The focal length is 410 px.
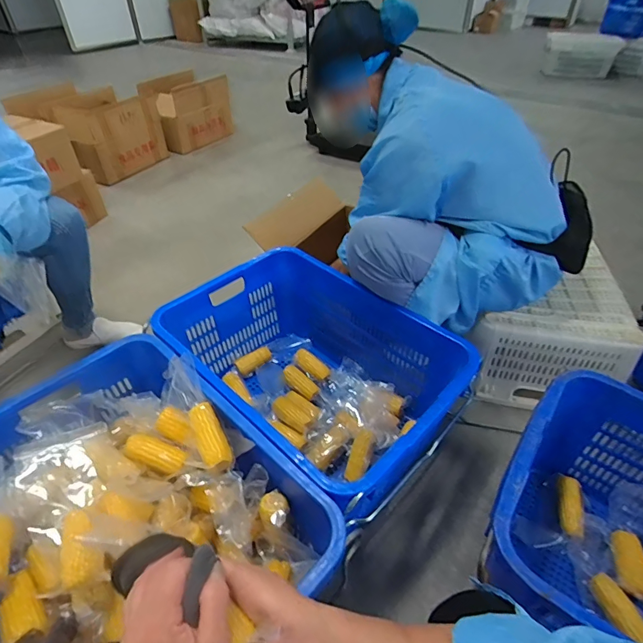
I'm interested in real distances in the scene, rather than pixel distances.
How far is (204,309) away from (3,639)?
25.71 inches

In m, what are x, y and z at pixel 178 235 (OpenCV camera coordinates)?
(-0.558, -0.337, 1.600)

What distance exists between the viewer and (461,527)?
0.864m

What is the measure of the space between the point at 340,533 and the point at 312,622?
0.225m

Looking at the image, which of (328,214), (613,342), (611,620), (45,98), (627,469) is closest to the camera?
(611,620)

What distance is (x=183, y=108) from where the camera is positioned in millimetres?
2214

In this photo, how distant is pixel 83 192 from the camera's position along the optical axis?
1.686 meters

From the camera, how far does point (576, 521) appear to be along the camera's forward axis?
814mm

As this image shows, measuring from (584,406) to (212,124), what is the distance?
2.358 metres

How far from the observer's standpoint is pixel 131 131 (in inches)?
80.14

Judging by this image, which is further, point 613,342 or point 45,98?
point 45,98

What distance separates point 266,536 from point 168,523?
0.159m

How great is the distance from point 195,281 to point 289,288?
0.617 meters

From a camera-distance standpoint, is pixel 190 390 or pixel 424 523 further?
pixel 424 523

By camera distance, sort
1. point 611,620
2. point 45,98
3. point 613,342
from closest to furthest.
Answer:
point 611,620
point 613,342
point 45,98

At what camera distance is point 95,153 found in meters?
1.906

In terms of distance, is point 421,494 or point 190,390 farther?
point 421,494

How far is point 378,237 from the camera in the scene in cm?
83.0

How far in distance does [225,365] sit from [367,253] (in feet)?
1.625

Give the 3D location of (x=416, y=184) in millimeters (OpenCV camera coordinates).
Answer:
(192, -277, 828)

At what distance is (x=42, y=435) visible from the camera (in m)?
0.755

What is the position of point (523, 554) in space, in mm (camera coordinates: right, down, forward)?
(391, 452, 794)

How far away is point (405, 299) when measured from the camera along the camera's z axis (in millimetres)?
899
